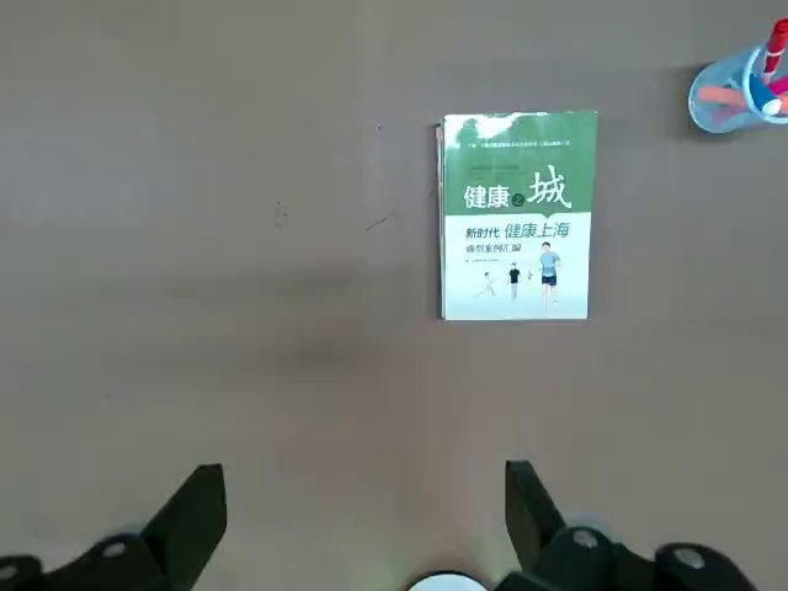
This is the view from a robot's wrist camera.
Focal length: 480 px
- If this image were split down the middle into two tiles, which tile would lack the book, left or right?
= left
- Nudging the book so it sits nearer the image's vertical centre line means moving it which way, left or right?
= left
